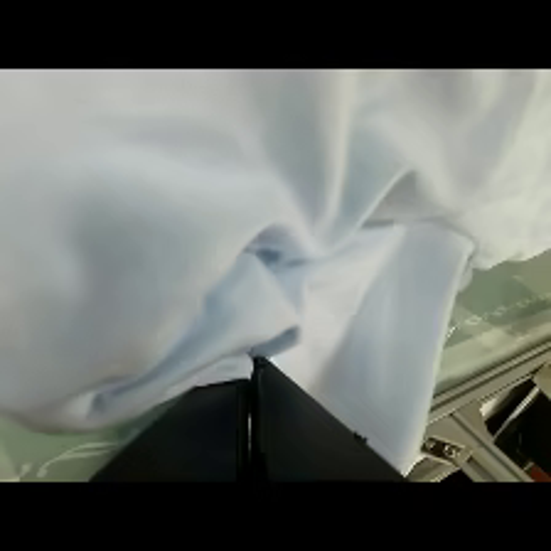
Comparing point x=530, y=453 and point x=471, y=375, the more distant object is point x=530, y=453.
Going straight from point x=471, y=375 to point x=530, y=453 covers 9.7 in.
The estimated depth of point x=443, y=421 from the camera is 15.4 in.
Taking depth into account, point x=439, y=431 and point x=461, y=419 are 1.0 in apart.
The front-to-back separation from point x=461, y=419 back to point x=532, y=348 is 4.1 in.
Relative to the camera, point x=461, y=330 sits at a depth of 13.9 in.
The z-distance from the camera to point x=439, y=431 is 15.1 in.
